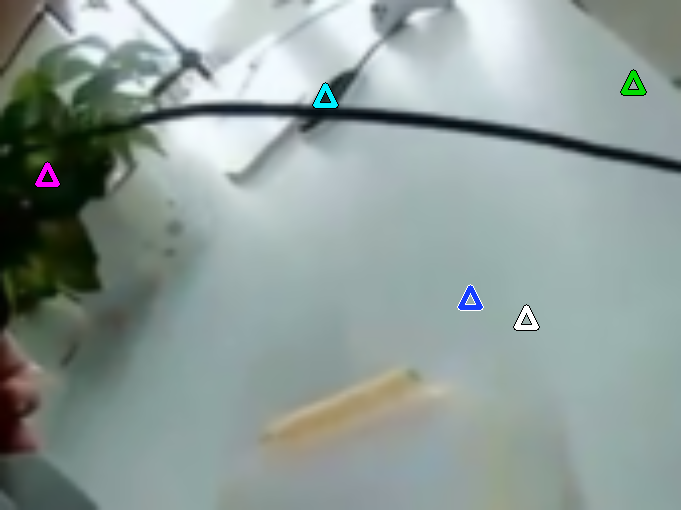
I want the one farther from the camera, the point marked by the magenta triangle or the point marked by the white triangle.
the point marked by the magenta triangle
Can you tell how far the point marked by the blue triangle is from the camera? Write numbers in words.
twenty-seven centimetres
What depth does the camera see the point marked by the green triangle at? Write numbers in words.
thirty-two centimetres
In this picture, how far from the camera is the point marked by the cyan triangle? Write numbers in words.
sixty-seven centimetres
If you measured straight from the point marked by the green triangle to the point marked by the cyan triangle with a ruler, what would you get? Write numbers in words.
forty-two centimetres
